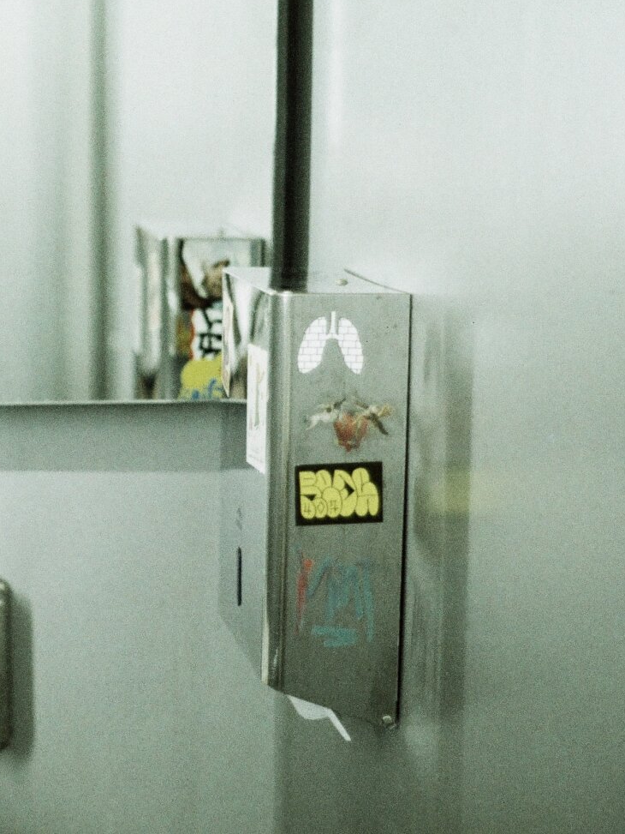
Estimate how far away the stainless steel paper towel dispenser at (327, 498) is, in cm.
98.3
